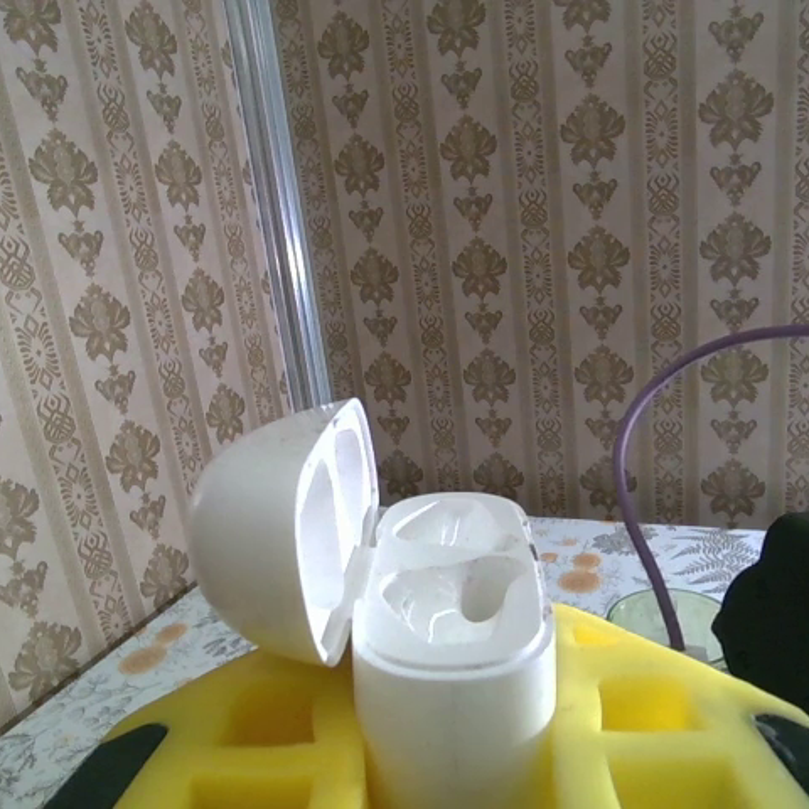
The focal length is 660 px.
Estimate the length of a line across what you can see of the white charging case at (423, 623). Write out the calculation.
True size ~ 4.4 cm
Edges: (255, 432), (536, 750)
Apparent size = sqrt((536 - 255)**2 + (750 - 432)**2) = 424 px
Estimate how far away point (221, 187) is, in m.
0.770
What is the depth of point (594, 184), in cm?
71.1
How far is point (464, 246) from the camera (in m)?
0.783
